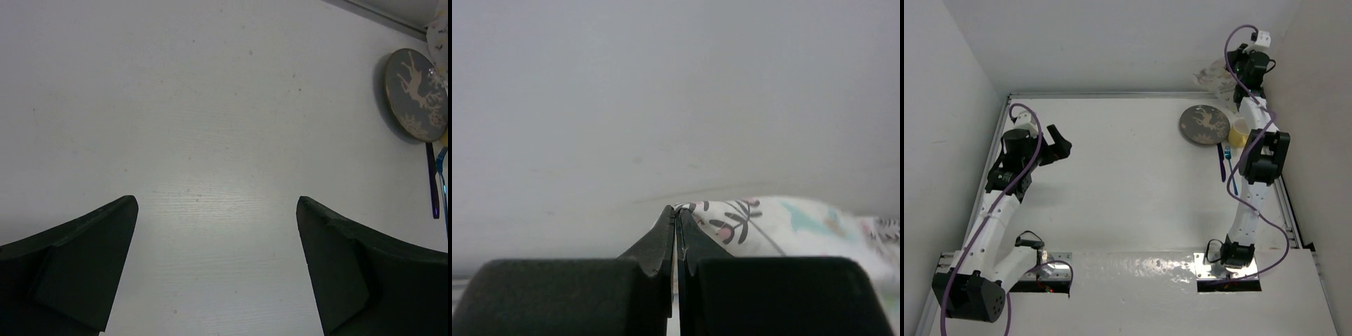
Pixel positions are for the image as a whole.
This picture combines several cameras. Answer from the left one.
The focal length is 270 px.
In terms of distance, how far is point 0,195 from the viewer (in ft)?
0.94

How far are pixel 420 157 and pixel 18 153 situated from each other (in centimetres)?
70.4

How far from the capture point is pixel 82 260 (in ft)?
0.31

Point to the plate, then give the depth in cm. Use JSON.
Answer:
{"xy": [417, 94], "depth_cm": 59.9}

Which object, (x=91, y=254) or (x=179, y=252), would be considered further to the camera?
(x=179, y=252)

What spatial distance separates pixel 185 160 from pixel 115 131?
9.5 centimetres

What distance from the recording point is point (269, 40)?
46.7 cm

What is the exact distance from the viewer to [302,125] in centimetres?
46.3

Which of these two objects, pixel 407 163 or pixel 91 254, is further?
pixel 407 163

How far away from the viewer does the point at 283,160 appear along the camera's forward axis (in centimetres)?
43.4

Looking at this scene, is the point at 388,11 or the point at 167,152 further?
the point at 388,11

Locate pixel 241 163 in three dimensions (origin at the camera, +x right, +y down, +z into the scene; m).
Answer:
(0.023, -0.012, 0.401)

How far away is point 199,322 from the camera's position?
345mm

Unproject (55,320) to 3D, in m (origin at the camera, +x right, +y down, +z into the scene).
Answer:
(-0.051, 0.045, 0.081)

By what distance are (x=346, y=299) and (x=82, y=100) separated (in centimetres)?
35.1

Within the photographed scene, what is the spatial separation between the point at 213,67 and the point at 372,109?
0.34 meters

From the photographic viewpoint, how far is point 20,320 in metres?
0.07

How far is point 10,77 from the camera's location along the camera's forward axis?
30.7 centimetres
